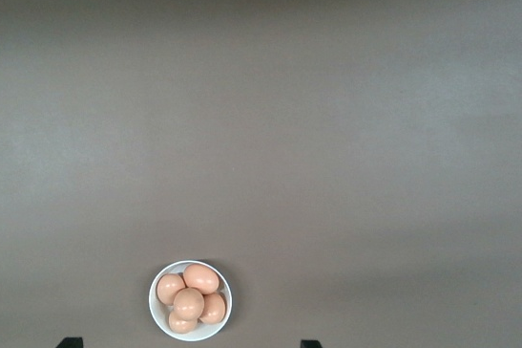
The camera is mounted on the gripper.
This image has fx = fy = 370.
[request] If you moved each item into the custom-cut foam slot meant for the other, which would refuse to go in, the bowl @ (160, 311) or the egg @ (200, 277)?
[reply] The bowl
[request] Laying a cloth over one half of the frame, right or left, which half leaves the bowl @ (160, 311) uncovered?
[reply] Right
